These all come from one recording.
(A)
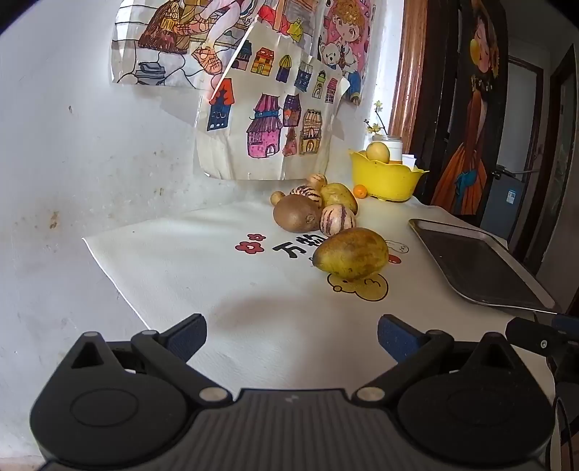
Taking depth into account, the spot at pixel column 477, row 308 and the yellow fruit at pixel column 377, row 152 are 42.8 cm apart.
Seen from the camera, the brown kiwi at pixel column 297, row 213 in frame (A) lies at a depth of 33.0 cm.
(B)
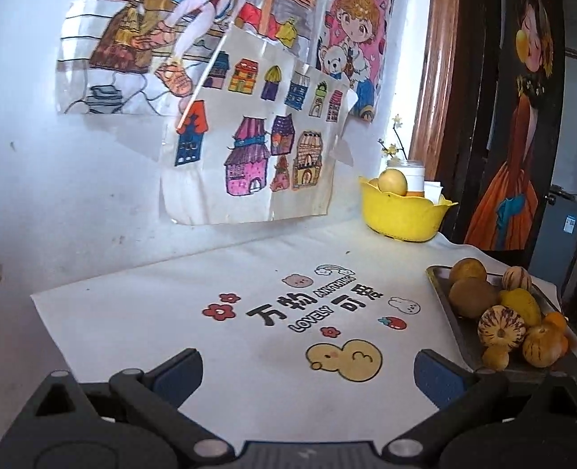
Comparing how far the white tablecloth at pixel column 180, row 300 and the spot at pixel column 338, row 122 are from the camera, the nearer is the white tablecloth at pixel column 180, row 300.
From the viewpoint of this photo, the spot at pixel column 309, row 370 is 24.0 cm away.
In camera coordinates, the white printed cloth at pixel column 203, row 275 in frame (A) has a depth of 23.3 cm.
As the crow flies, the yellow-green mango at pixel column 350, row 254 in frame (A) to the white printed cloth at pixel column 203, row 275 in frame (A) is 13.6 cm.
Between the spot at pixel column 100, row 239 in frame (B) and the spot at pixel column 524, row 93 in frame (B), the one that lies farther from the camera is the spot at pixel column 524, row 93 in frame (B).
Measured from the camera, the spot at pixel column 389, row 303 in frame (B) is 37.5 cm away.
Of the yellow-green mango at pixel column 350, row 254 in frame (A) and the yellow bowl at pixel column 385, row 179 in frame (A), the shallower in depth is the yellow-green mango.
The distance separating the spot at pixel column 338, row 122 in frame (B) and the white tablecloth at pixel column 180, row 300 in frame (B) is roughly 45.2 cm.
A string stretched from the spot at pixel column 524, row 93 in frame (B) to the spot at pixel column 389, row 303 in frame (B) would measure 114.2 cm.
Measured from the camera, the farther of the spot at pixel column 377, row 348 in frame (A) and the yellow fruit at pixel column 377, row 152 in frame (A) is the yellow fruit at pixel column 377, row 152 in frame (A).
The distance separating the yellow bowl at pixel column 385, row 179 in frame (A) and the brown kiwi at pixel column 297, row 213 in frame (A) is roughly 36.0 cm.
